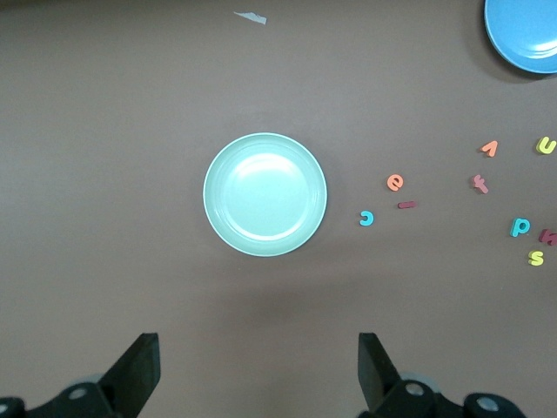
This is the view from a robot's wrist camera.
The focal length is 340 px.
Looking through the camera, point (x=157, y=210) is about 22.4 inches away.
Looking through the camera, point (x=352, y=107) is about 21.5 inches away.
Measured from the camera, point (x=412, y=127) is 21.6 inches away.
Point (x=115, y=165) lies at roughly 22.2 inches from the camera.
